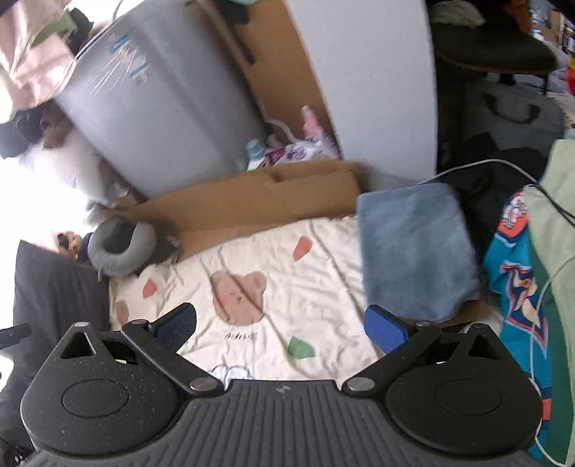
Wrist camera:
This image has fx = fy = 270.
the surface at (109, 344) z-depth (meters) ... 0.07
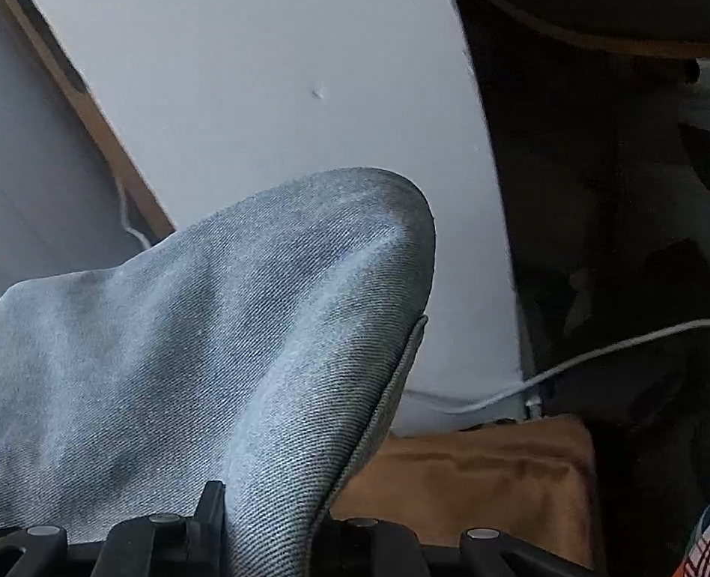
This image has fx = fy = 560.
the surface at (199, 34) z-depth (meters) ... 0.28
